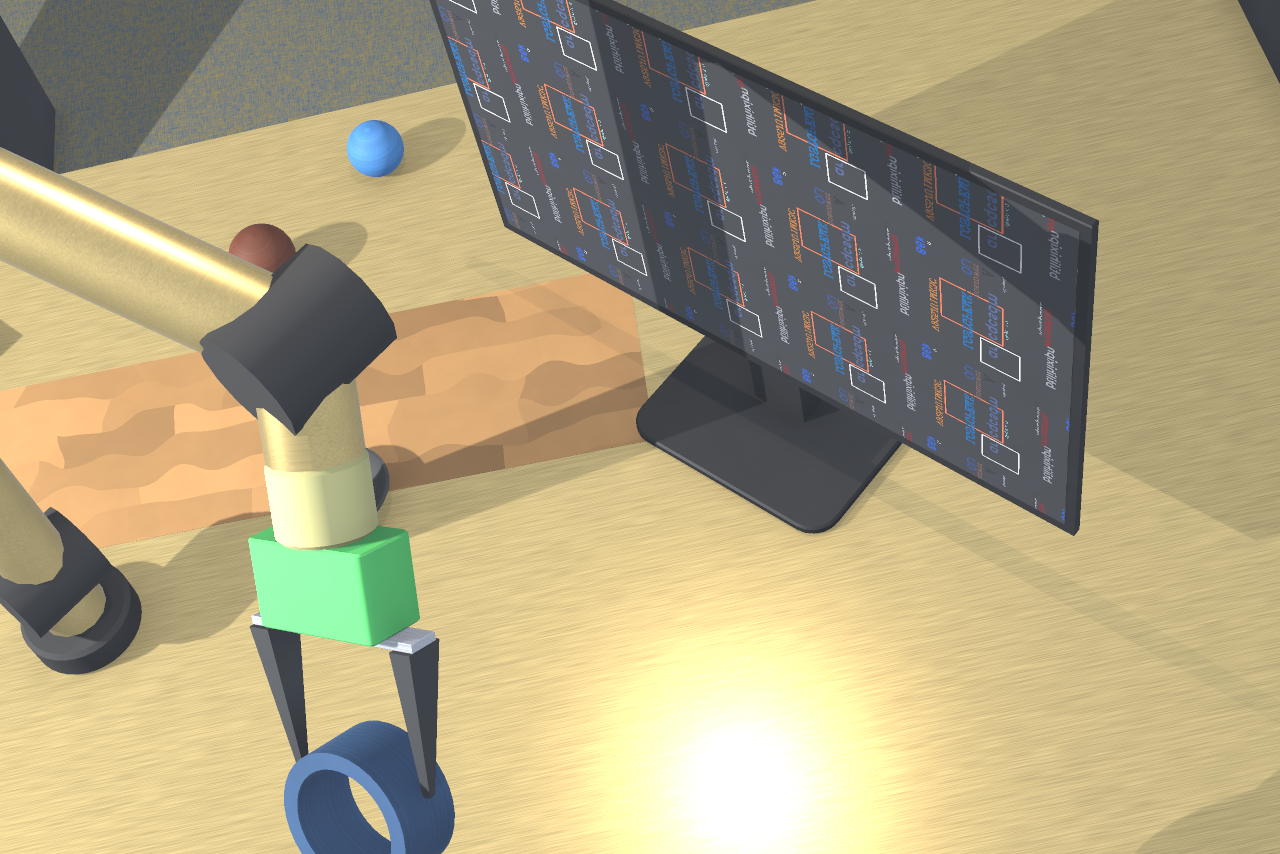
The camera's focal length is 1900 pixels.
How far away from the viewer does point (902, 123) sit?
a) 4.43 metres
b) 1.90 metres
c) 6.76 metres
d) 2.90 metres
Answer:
b) 1.90 metres
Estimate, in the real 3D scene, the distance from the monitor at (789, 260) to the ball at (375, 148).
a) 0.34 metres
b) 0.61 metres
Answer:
b) 0.61 metres
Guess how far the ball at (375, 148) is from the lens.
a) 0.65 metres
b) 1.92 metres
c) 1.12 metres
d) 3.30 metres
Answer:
b) 1.92 metres
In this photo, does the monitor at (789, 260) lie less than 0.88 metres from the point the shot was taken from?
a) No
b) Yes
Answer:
a) No
